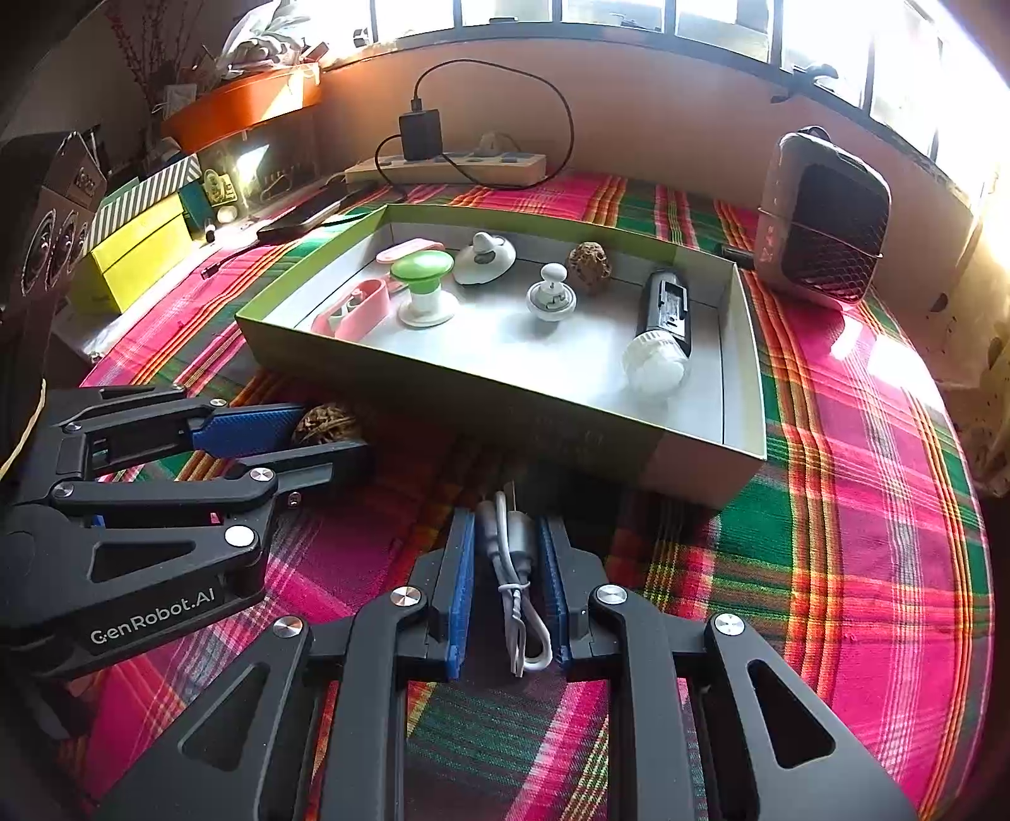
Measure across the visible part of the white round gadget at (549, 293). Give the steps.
True size ≈ 2.3 cm
Opposite edges: (527, 302), (569, 286)
Apparent size = √((569 - 527)² + (302 - 286)²) = 45 px
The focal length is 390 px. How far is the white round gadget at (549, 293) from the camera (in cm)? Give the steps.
Distance from the camera = focal length · true size / apparent size = 390 · 2.3 / 45 = 19.9 cm
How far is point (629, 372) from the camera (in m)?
0.158
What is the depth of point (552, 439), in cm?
13.3
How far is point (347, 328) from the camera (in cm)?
18.3
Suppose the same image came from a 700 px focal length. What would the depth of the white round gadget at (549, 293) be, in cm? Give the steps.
Distance from the camera = focal length · true size / apparent size = 700 · 2.3 / 45 = 35.8 cm
